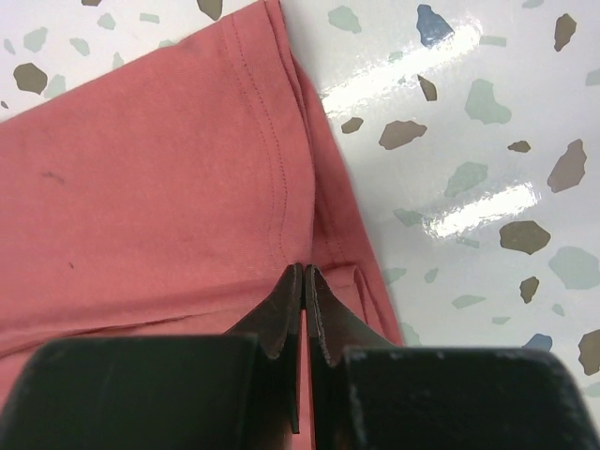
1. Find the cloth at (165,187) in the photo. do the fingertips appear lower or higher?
Lower
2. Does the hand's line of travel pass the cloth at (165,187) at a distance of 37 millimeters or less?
No
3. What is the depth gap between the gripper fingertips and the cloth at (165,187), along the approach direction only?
5.8 centimeters
